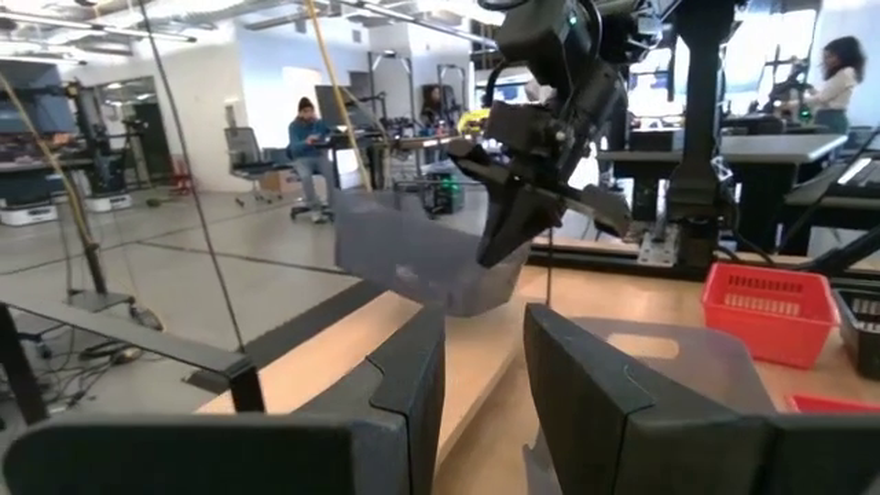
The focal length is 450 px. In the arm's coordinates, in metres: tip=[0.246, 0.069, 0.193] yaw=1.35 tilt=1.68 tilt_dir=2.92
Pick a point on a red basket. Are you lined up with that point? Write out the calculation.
Red basket: at (762, 315)
Spot straight below the gripper: below the image
Offset right in the image ≈ 0.297 m
Offset up in the image ≈ 0.310 m
Image right, in the arm's axes = (cos(yaw), sin(yaw)) = (cos(1.35), sin(1.35)) = (0.219, 0.976)
Image up, in the arm's axes = (-sin(yaw), cos(yaw)) = (-0.976, 0.219)
Move = offset right × image right + offset up × image up = 0.297 × (0.219, 0.976) + 0.310 × (-0.976, 0.219) = (-0.238, 0.358) m
New position = tip + move = (0.246, 0.069) + (-0.238, 0.358) = (0.008, 0.427) m
Distance to move = √((-0.238)² + 0.358²) = 0.430 m
Lined up (within 0.02 m)? 0.430 ≥ 0.02, so no
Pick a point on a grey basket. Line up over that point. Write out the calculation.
Grey basket: at (410, 255)
Spot straight below the gripper: below the image
Offset right in the image ≈ -0.047 m
Offset up in the image ≈ 0.310 m
Image right, in the arm's axes = (cos(yaw), sin(yaw)) = (cos(1.35), sin(1.35)) = (0.219, 0.976)
Image up, in the arm's axes = (-sin(yaw), cos(yaw)) = (-0.976, 0.219)
Move = offset right × image right + offset up × image up = -0.047 × (0.219, 0.976) + 0.310 × (-0.976, 0.219) = (-0.313, 0.022) m
New position = tip + move = (0.246, 0.069) + (-0.313, 0.022) = (-0.067, 0.091) m
Distance to move = √((-0.313)² + 0.022²) = 0.314 m
Lined up to begin with (within 0.02 m)? 0.314 ≥ 0.02, so no
